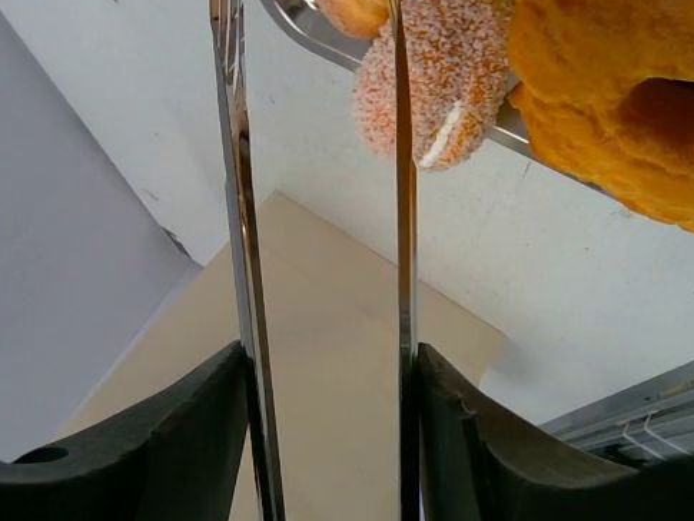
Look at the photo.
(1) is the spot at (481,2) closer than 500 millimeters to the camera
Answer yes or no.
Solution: yes
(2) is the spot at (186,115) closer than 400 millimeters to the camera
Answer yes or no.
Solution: no
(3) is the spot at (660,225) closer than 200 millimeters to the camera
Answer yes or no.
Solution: no
